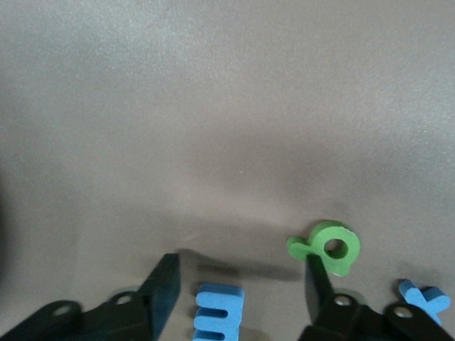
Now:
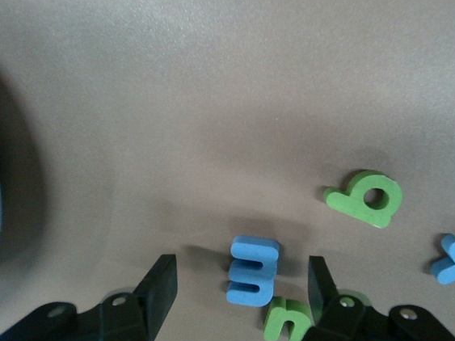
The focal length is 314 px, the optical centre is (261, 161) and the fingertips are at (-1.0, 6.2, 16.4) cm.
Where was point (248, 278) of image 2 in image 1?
[213, 327]
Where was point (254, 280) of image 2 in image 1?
[219, 328]
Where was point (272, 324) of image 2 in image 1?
out of view
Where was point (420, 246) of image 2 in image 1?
[379, 292]
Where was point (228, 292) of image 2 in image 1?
out of view
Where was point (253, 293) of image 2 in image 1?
out of view
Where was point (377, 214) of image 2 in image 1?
[337, 263]
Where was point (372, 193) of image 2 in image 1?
[332, 243]
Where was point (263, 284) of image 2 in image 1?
[229, 332]
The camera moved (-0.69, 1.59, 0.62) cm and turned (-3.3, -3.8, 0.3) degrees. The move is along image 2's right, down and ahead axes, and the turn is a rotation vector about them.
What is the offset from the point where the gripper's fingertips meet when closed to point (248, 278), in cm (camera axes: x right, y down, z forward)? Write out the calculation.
Match in image 1: (213, 327)
Lens distortion: small
Corrected for the turn = (213, 327) rotated by (3.3, 3.8, -0.3) degrees = (236, 304)
Shift in y = 304 − 278 = 26 px
Pixels from centre = 304 − 161 = 143 px
Depth = (focal length × move down − pixels from centre × move ahead) ÷ shift = (314 × 1.59 − 143 × 0.62) ÷ 26 = (499.26 − 88.66) ÷ 26 = 410.6 ÷ 26 = 15.8 cm
Right of the camera = (x − centre x) × depth ÷ focal length = (248 − 261) × 15.8 ÷ 314 = -0.7 cm
Down from the camera = (y − centre y) × depth ÷ focal length = (278 − 161) × 15.8 ÷ 314 = 5.9 cm
From the fingertips = (right, down, depth) − fingertips = (-0.7, 5.9, 15.8) − (-1.0, 6.2, 16.4) = (0.3, -0.3, -0.6) cm
Between the fingers? yes
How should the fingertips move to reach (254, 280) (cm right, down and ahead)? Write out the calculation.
Match in image 1: (219, 328)
Lens distortion: small
Corrected for the turn = (219, 328) rotated by (3.3, 3.8, -0.3) degrees = (242, 305)
Shift in y = 305 − 280 = 25 px
Pixels from centre = 305 − 161 = 144 px
Depth = (focal length × move down − pixels from centre × move ahead) ÷ shift = (314 × 1.59 − 144 × 0.62) ÷ 25 = (499.26 − 89.28) ÷ 25 = 409.98 ÷ 25 = 16.4 cm
Right of the camera = (x − centre x) × depth ÷ focal length = (254 − 261) × 16.4 ÷ 314 = -0.4 cm
Down from the camera = (y − centre y) × depth ÷ focal length = (280 − 161) × 16.4 ÷ 314 = 6.2 cm
From the fingertips = (right, down, depth) − fingertips = (-0.4, 6.2, 16.4) − (-1.0, 6.2, 16.4) = (0.6, 0.0, 0.0) cm
Between the fingers? yes
